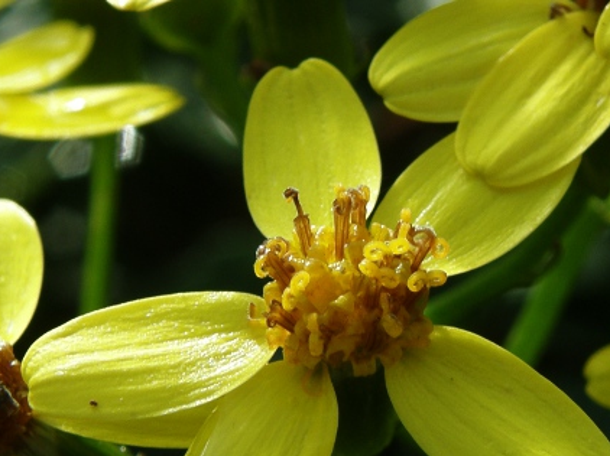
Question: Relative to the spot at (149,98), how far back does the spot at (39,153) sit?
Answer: 1.0 in

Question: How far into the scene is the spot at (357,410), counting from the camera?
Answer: 2.5 in

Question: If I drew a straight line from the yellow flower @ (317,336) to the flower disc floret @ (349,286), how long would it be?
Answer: 0.1 in

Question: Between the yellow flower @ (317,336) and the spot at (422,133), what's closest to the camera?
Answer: The yellow flower @ (317,336)

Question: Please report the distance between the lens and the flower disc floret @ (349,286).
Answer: 2.6 in

